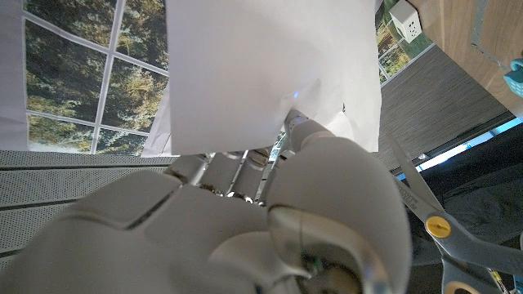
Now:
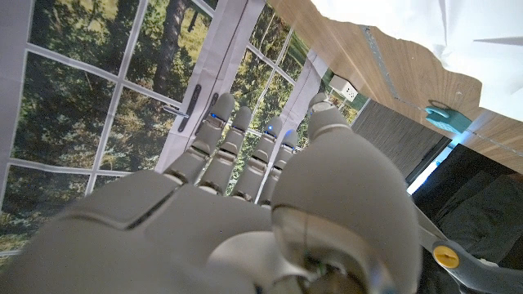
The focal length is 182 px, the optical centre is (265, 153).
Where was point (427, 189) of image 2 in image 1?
[447, 168]
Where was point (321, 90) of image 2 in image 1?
[378, 17]
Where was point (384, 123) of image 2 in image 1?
[432, 86]
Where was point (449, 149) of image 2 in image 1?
[497, 131]
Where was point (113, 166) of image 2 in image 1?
[131, 52]
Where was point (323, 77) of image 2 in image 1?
[385, 0]
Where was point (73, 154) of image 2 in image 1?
[87, 25]
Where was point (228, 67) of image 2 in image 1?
out of view
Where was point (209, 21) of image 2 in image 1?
out of view
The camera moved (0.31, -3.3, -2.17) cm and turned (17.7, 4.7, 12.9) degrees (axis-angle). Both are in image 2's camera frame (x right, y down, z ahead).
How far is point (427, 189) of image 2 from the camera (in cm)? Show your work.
Match in image 1: (447, 168)
Lens distortion: small
Without the rotation = (447, 168) rotated by (-17.7, -4.7, -12.9) degrees = (430, 184)
Shift in y = 184 - 189 = -5 px, too small to triangulate
Estimated depth ≈ 144.1 cm
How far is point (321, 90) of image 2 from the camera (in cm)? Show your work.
Match in image 1: (378, 17)
Lens distortion: small, but non-square pixels can throw off triangulation
Estimated depth ≈ 76.7 cm
